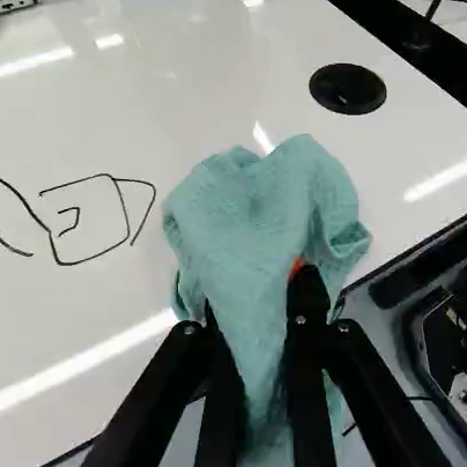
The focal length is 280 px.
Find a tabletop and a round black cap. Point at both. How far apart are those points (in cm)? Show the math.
Tabletop: at (37, 327), depth ≈ 19.3 cm
Round black cap: at (347, 89), depth ≈ 31.8 cm
Gap across the image ≈ 33.9 cm
Depth gap = 31.8 - 19.3 = 12.5 cm
Straight-line distance = sqrt(gap across the image^2 + depth gap^2) = sqrt(33.9^2 + 12.5^2) = 36.1 cm
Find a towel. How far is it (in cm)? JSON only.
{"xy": [262, 212], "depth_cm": 15.0}
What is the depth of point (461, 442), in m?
0.75
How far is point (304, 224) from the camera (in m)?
0.14
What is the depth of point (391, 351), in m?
0.88
